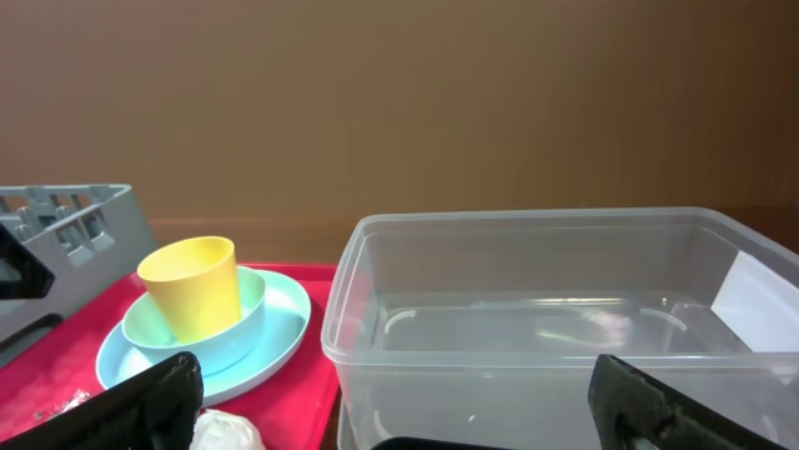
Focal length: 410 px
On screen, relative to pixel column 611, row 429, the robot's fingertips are higher.
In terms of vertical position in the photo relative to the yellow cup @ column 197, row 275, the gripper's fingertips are further down.
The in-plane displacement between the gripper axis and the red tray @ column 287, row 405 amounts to 8.5 cm left and 18.7 cm down.
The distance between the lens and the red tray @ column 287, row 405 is 31.3 cm.
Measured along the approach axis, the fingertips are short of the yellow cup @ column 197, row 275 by 20.1 cm.
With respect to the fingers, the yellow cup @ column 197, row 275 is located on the left.
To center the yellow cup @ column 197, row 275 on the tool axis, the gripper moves 15.8 cm left and 9.9 cm down.
